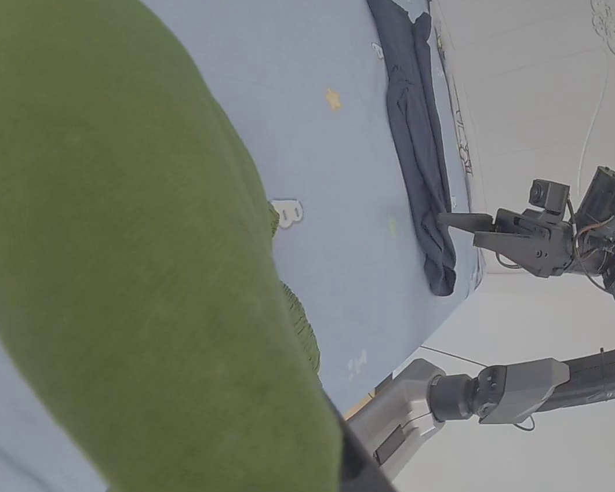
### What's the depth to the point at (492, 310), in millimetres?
874 millimetres

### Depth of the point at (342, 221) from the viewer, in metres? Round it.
0.42 metres

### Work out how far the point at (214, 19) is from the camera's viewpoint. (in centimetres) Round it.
27 centimetres

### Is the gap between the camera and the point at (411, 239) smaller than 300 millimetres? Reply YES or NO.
NO

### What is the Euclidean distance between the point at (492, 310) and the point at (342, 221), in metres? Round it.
0.74 metres

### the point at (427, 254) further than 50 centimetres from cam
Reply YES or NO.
YES

